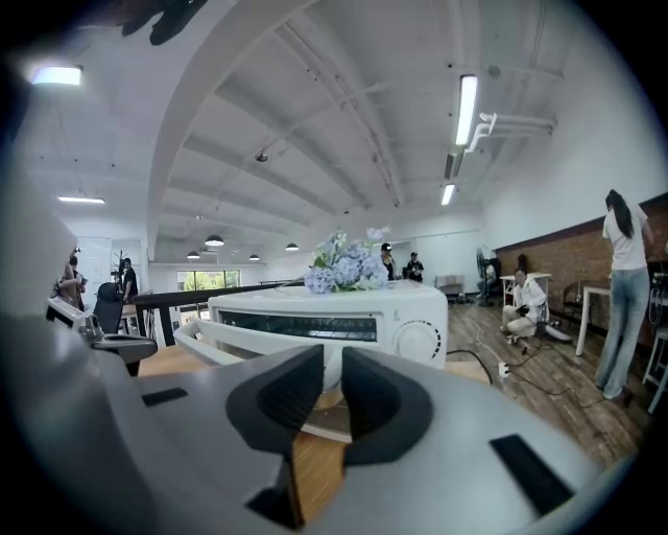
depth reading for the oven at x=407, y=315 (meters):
0.16
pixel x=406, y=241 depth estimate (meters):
5.20
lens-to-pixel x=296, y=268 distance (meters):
6.31
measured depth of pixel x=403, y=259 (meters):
5.21
